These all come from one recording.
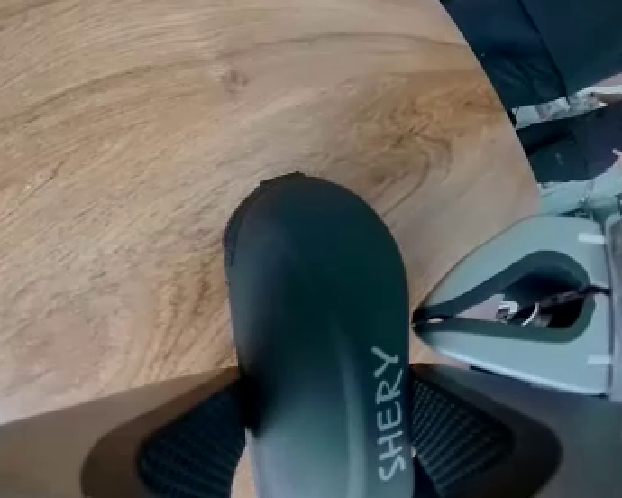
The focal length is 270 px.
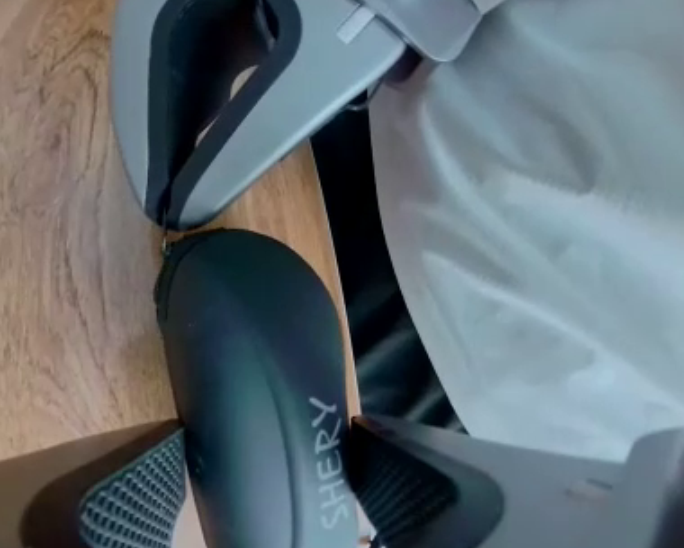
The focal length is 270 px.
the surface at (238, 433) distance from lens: 6.7 centimetres
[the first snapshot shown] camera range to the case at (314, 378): 7.3 centimetres
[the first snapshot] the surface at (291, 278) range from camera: 7.6 centimetres
